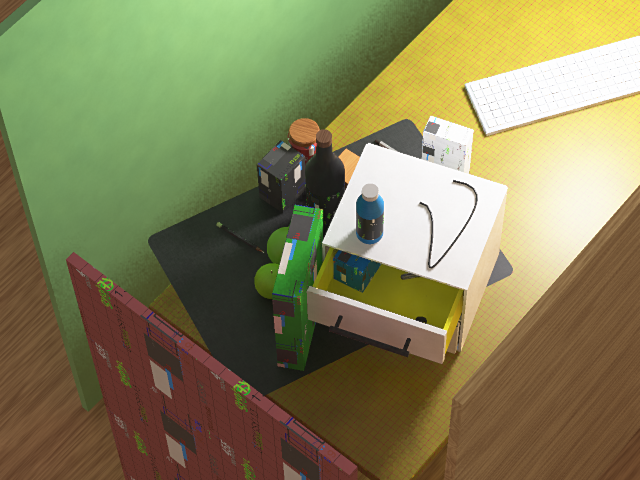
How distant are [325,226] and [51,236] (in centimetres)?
57.7

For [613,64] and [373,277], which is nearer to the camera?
[373,277]

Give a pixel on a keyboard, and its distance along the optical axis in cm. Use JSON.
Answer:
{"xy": [557, 86], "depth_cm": 380.2}

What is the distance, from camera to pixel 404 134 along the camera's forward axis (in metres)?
3.764

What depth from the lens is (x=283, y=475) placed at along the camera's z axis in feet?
10.594

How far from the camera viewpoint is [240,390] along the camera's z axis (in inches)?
120.80

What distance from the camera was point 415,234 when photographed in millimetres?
3361

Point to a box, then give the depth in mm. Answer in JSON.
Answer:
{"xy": [281, 176], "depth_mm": 3573}

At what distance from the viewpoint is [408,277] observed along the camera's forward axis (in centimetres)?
343.8

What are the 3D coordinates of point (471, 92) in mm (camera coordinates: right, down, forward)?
(312, -304, 3798)

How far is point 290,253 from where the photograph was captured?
329.7 cm

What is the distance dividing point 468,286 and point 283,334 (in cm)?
35.4

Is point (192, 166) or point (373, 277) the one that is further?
point (192, 166)

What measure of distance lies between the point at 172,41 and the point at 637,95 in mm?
962

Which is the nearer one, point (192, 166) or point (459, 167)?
point (459, 167)

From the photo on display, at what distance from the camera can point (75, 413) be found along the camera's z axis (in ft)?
14.466

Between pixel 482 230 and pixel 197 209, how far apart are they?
106.2cm

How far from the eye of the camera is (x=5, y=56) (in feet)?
10.614

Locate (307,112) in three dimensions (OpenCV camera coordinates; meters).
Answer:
(-0.030, -0.307, 4.443)
